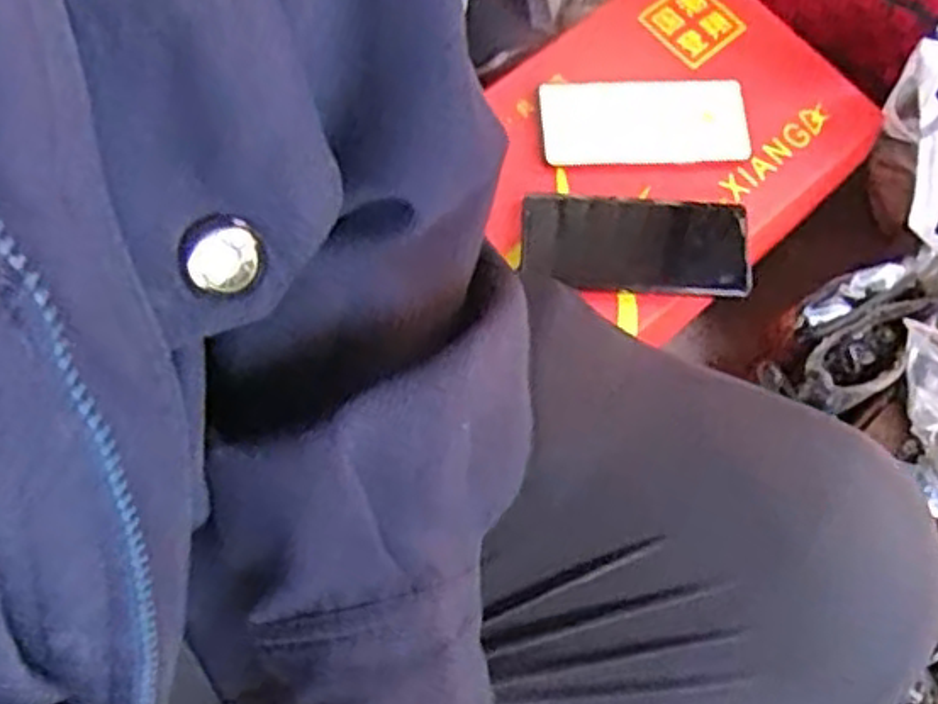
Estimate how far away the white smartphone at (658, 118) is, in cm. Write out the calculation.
Edge pixels: (539, 125), (747, 121)
Real size across the line of sight: about 16.0 cm
Size in pixels = sqrt((747 - 539)^2 + (125 - 121)^2) = 208 px
Focal length: about 960 px
Distance from the camera = focal length * real size / size in pixels = 960 * 16.0 / 208 = 73.8 cm
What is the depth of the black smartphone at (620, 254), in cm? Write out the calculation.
Edge pixels: (520, 241), (746, 254)
Real size across the line of sight: about 16.8 cm
Size in pixels = sqrt((746 - 520)^2 + (254 - 241)^2) = 226 px
Distance from the camera = focal length * real size / size in pixels = 960 * 16.8 / 226 = 71.4 cm
